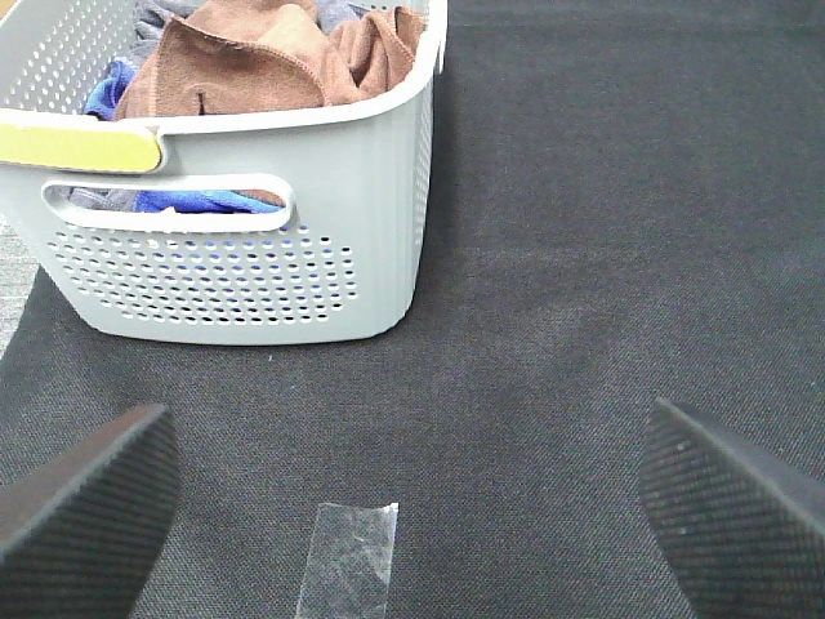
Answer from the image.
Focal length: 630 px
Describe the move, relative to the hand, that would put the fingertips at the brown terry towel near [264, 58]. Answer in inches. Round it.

4 left; 2 up; 15 forward

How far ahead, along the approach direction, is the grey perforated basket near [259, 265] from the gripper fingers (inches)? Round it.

9

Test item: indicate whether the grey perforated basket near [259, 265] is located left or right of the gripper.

left

